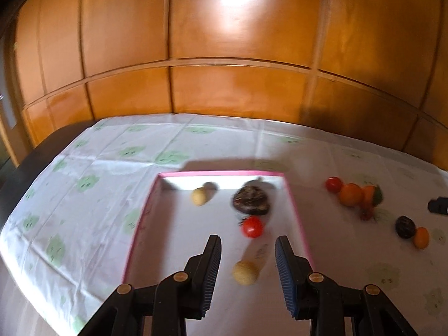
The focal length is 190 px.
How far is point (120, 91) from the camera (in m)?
0.465
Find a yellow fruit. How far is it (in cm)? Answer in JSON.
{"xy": [246, 272], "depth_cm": 17.4}
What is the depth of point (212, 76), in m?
0.436
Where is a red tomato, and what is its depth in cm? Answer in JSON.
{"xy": [252, 226], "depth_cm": 21.5}
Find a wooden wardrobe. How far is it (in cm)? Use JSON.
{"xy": [242, 50], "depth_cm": 38.1}
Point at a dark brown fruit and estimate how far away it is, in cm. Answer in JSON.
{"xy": [251, 201], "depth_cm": 23.9}
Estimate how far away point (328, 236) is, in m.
0.239
